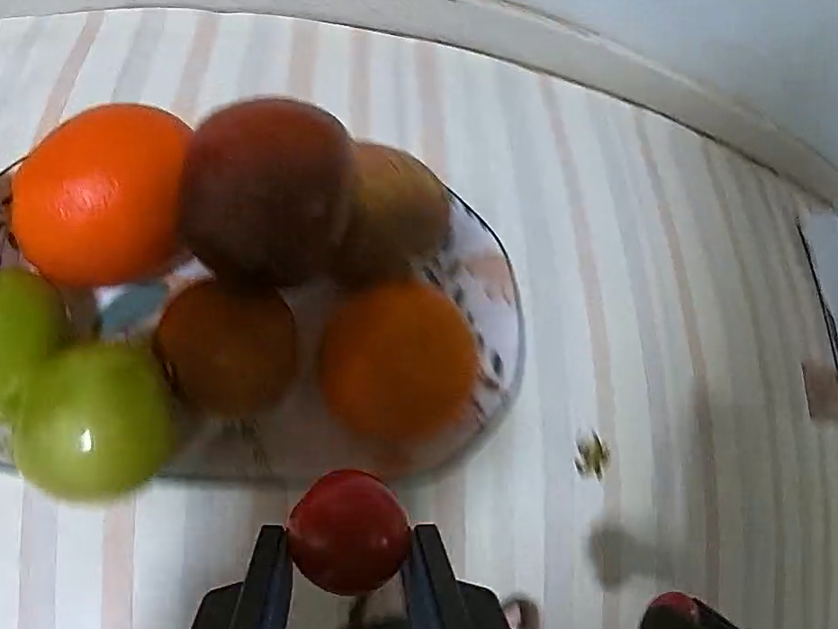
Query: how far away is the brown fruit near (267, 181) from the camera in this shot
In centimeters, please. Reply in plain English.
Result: The brown fruit near (267, 181) is at a depth of 15.1 centimeters.
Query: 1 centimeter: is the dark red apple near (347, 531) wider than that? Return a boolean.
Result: True
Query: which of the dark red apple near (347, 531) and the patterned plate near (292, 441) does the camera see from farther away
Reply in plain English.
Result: Of the dark red apple near (347, 531) and the patterned plate near (292, 441), the one with the larger depth is the patterned plate.
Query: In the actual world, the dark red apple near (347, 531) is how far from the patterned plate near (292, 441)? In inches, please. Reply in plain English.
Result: Measured in 3D, the distance from the dark red apple near (347, 531) to the patterned plate near (292, 441) is 4.6 inches.
